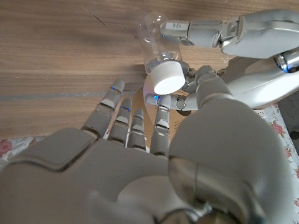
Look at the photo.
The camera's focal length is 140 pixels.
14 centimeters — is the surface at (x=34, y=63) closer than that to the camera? no
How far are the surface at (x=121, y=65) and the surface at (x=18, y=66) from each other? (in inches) about 7.8 inches
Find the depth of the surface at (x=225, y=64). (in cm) about 38.8 centimeters
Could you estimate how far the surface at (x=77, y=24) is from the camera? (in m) about 0.234 meters
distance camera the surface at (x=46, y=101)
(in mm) about 381 millimeters
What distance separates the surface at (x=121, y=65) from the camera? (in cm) about 32.3 centimeters
